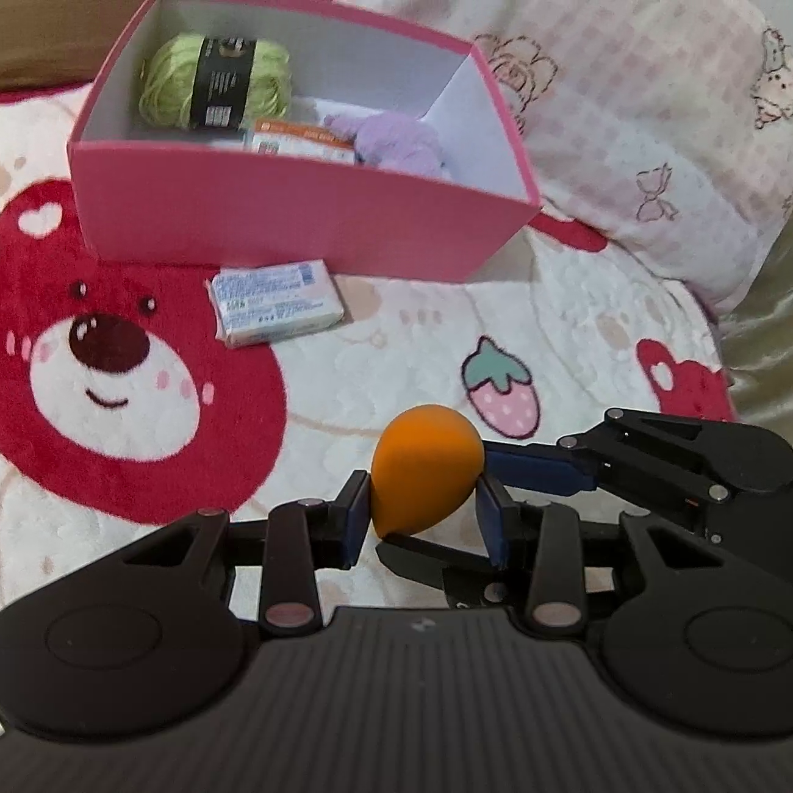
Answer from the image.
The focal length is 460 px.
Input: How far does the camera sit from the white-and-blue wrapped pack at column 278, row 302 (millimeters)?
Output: Roughly 270 mm from the viewpoint.
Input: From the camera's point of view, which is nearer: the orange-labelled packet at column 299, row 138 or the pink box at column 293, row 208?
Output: The pink box is closer.
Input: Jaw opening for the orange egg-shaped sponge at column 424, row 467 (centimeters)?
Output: I'd put it at 3.8 cm.
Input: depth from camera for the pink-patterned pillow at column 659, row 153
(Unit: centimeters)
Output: About 41.1 cm from the camera.
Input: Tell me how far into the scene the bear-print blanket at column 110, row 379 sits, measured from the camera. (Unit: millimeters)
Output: It's 221 mm away.
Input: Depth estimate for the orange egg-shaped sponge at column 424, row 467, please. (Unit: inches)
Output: Approximately 5.7 in.
